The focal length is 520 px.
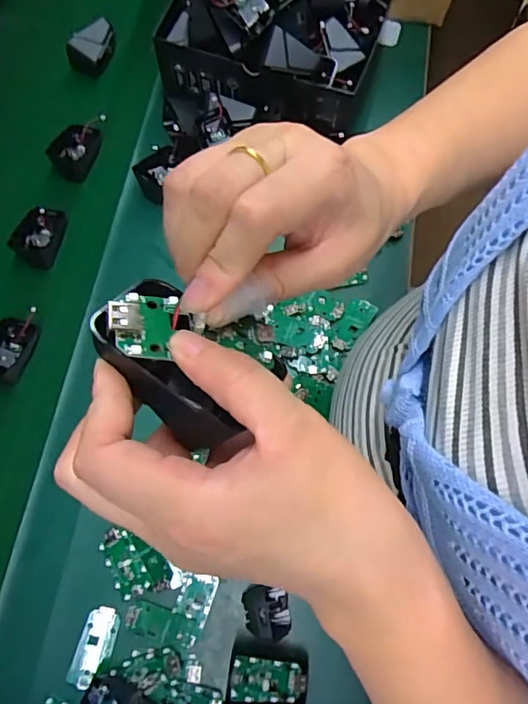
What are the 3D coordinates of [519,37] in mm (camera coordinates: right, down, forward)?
(152, -187, 308)

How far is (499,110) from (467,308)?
0.407ft

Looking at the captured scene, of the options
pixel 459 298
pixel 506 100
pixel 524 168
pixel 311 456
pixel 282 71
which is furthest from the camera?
pixel 282 71

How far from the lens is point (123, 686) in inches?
17.40

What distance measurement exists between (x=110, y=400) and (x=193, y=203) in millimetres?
73

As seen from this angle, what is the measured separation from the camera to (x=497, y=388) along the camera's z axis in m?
0.203

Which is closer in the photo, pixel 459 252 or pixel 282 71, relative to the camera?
pixel 459 252

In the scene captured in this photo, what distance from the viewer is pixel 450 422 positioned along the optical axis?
0.221 m

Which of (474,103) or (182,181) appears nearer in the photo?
(182,181)

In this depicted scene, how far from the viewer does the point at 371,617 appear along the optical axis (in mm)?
169

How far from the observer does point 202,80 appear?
0.618 meters

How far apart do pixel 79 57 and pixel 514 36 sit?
1.847 feet

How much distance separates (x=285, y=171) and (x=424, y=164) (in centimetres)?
10.5

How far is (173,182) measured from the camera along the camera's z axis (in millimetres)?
190

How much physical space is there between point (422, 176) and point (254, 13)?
1.360ft

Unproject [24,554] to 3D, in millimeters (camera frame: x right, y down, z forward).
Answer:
(-227, 192, 492)

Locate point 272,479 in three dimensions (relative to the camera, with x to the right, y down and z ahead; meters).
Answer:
(0.003, 0.039, 0.158)

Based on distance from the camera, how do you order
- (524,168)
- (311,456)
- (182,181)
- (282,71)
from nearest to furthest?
(311,456) < (182,181) < (524,168) < (282,71)

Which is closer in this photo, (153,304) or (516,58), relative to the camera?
(153,304)

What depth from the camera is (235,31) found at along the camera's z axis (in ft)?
1.837

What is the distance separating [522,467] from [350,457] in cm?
6.6

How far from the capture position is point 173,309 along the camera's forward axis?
0.661ft

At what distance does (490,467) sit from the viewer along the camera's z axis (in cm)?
19.8
